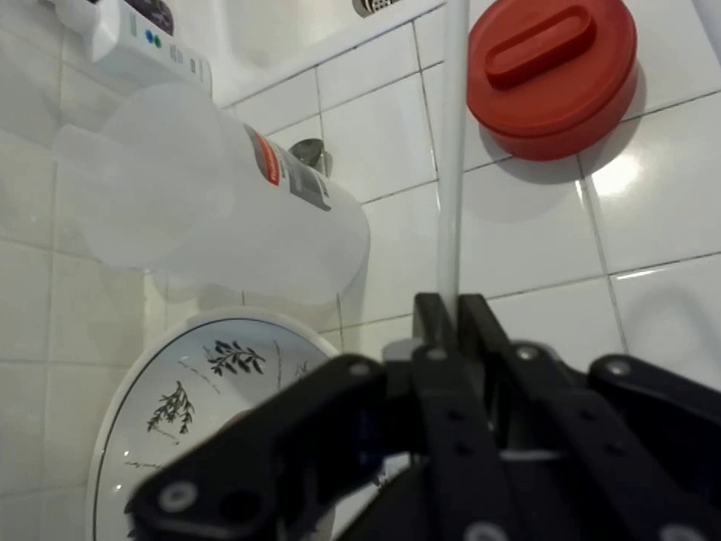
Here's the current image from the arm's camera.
What's the distance to pixel (606, 280) from the camera position? The depth is 40.7 centimetres.
Tell me the distance from the viewpoint to pixel (26, 343). The camera is 51.2 centimetres from pixel (26, 343).
Can you tell how far pixel (224, 317) is from the camera? 49.2 centimetres from the camera.
Farther one, pixel (296, 32) or pixel (695, 198)? Pixel (296, 32) is the more distant one.
So how far away from us is pixel (2, 465) in this picture? Approximately 47.1 centimetres.
